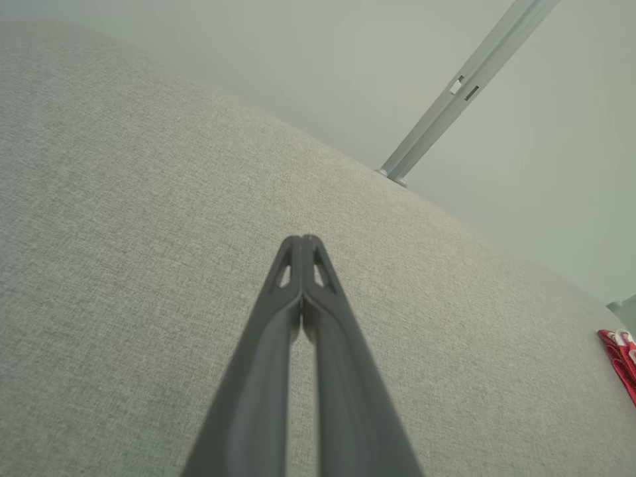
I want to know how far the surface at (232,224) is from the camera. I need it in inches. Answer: 9.1in
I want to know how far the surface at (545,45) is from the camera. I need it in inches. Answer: 24.2in
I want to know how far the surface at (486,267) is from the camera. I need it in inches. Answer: 15.9in
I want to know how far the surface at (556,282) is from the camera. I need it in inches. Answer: 20.3in
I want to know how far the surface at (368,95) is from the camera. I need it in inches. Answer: 26.5in
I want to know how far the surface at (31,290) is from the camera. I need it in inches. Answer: 5.6in
